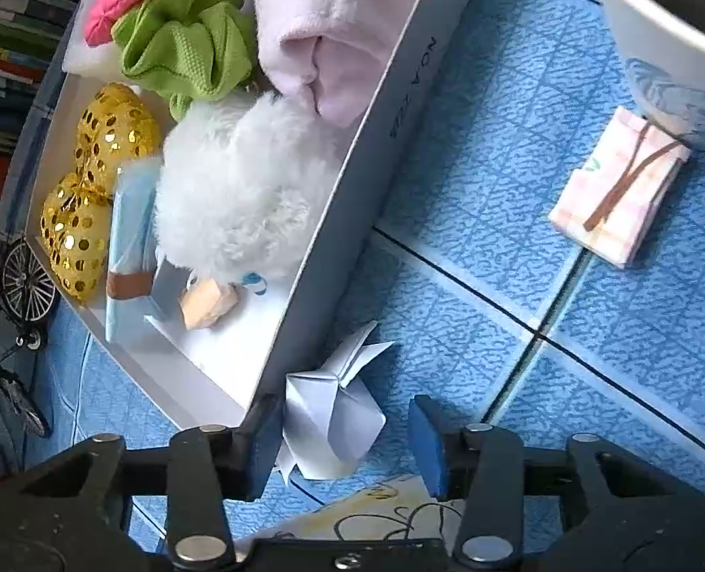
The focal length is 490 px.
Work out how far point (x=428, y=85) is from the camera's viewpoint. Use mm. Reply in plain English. It's 153 mm away.
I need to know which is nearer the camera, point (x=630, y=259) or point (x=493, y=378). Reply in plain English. It looks like point (x=630, y=259) is nearer.
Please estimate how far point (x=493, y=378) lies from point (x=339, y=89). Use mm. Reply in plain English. About 108 mm, straight-line.
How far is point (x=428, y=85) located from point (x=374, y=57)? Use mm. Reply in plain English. Best guess: 21 mm.
